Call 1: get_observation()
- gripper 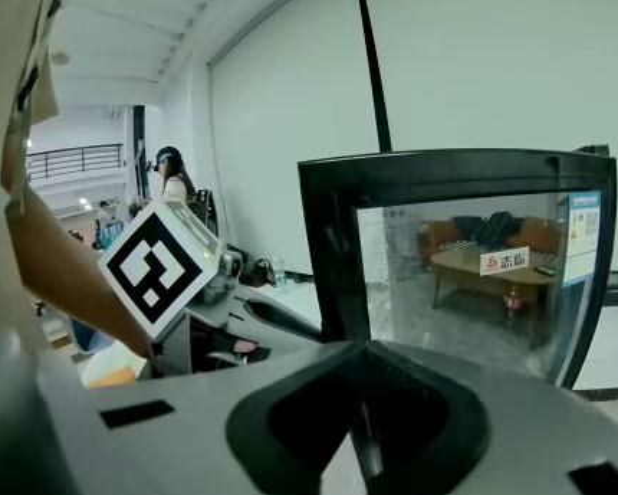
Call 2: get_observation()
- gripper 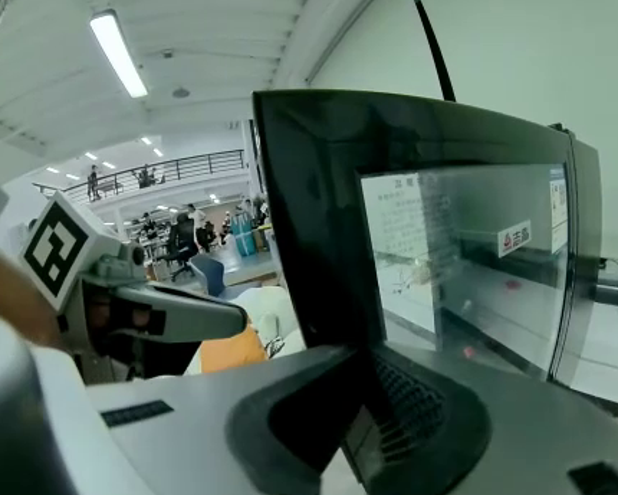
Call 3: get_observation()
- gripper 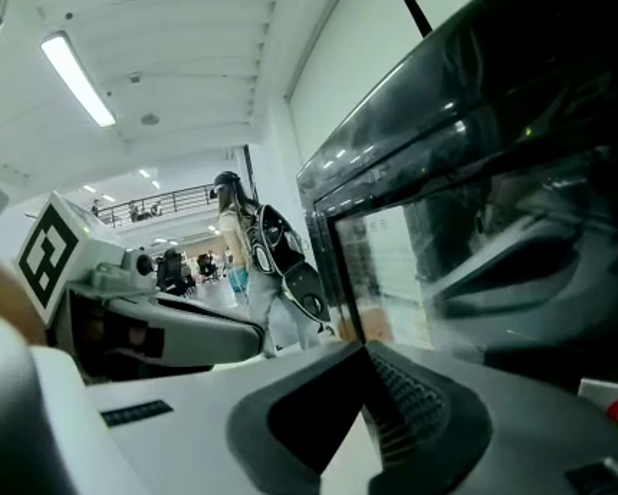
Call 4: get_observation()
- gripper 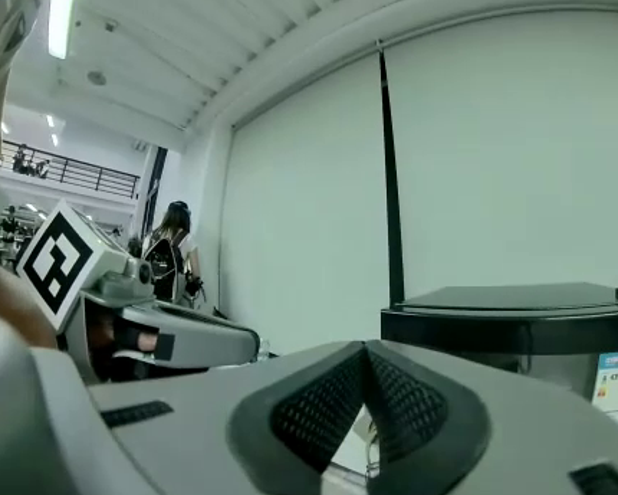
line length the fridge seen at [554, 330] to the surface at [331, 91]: 170.4 cm
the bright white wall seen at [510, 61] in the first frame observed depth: 45.5 cm
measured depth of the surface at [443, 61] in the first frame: 65.7 cm
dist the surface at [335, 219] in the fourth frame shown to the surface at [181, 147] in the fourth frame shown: 294.7 cm
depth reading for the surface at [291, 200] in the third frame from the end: 10.1 cm
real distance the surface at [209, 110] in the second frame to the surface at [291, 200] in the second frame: 394.7 cm
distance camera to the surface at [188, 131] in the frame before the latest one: 291.8 cm
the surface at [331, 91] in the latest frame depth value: 133.0 cm
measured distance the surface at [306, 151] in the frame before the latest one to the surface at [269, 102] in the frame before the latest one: 81.7 cm
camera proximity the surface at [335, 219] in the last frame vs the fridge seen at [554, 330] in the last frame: the fridge seen at [554, 330] in the last frame
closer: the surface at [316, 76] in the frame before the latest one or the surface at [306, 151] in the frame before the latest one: the surface at [316, 76] in the frame before the latest one
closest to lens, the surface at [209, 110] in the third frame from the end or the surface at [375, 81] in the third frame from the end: the surface at [375, 81] in the third frame from the end
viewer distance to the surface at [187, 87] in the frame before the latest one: 201.0 cm
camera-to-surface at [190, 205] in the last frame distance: 222.8 cm
